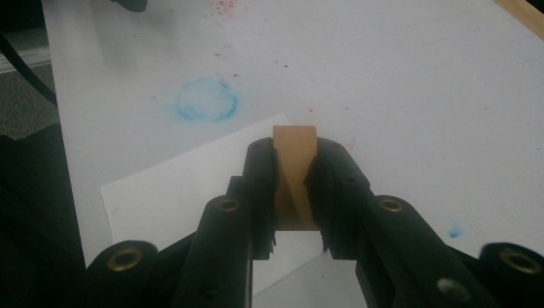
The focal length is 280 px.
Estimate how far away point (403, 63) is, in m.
0.28
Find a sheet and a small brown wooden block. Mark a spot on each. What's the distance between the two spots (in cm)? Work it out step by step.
Sheet: pixel (186, 174), depth ≈ 19.4 cm
Small brown wooden block: pixel (293, 162), depth ≈ 9.7 cm
Gap across the image ≈ 6.8 cm
Depth gap = 19.4 - 9.7 = 9.7 cm
Total distance = √(gap across the image² + depth gap²) = √(6.8² + 9.7²) = 11.8 cm
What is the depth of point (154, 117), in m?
0.21
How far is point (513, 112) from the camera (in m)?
0.26
